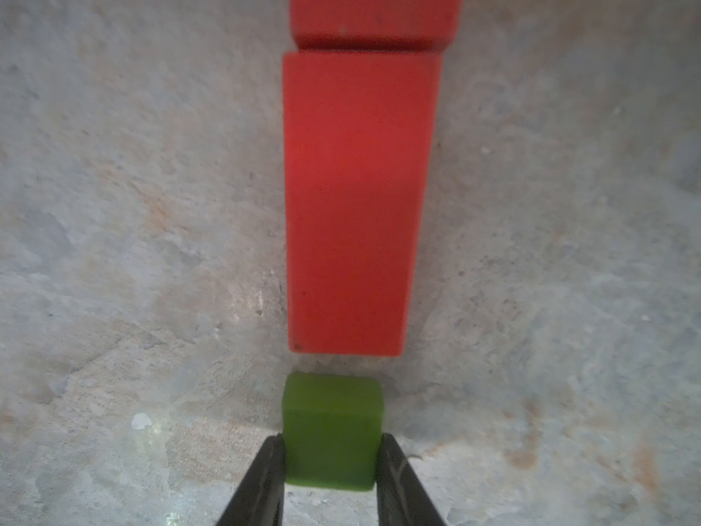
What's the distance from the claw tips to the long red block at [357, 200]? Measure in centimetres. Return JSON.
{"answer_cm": 7.4}
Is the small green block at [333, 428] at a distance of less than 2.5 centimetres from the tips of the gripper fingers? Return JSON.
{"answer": true}
